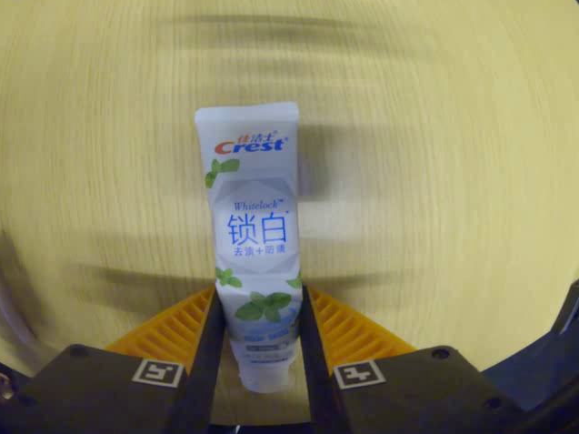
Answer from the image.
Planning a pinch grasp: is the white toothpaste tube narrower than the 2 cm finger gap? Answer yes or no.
no
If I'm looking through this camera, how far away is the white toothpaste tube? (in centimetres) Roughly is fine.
11 cm
